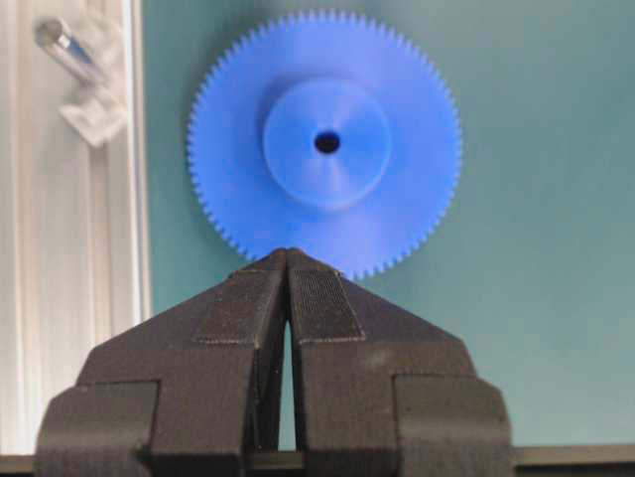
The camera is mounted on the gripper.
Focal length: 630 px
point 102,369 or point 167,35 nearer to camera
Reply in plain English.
Point 102,369, I think.
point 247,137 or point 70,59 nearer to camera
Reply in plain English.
Point 70,59, I think.
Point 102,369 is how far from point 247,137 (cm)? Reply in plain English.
roughly 21.9 cm
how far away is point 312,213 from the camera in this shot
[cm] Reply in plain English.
Roughly 29.8 cm from the viewpoint.
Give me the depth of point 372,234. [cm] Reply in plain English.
Point 372,234 sits about 29.9 cm away.
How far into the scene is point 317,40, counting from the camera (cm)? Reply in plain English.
Roughly 30.6 cm from the viewpoint.
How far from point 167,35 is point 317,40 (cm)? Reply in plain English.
About 7.6 cm, straight-line.
